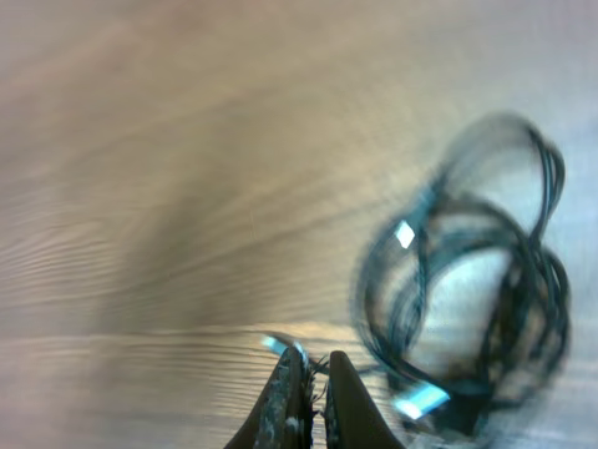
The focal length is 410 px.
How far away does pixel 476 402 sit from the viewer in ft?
0.820

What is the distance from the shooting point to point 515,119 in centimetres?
26.4

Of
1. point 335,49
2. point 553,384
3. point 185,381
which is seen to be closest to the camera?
point 553,384

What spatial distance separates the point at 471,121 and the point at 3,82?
0.683 meters

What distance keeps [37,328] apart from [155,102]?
297mm

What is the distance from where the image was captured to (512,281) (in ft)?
0.820

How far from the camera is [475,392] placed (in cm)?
25.1

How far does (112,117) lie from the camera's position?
0.483 meters

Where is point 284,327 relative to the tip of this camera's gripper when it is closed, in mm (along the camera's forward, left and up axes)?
(233, 17, -48)

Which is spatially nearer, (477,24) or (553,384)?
(553,384)

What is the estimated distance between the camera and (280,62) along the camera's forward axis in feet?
1.220

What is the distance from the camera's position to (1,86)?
2.079ft

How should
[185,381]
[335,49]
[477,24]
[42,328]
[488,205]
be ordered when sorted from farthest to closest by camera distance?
[42,328] > [185,381] > [335,49] > [477,24] > [488,205]

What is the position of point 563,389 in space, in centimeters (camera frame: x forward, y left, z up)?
(22.8, -15.7, -9.8)

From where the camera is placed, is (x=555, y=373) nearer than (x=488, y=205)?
Yes

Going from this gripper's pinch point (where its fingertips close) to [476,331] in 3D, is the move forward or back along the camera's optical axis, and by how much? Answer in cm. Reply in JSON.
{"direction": "forward", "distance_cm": 16.1}

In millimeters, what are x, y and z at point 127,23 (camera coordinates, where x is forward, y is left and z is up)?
(500, 207, 244)

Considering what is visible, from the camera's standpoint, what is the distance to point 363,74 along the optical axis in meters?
0.327

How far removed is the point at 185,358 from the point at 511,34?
0.374m

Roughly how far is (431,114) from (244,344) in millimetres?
238

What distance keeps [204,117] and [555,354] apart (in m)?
0.356

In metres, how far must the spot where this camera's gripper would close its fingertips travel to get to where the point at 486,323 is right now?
0.199

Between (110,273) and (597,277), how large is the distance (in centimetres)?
43.5

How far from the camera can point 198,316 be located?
37.3 centimetres

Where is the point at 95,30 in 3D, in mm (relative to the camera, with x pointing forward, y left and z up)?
(531, 261, 249)

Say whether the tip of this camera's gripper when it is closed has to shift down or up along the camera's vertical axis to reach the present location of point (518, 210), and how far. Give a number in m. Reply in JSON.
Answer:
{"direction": "up", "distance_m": 0.044}

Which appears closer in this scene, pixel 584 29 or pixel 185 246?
pixel 584 29
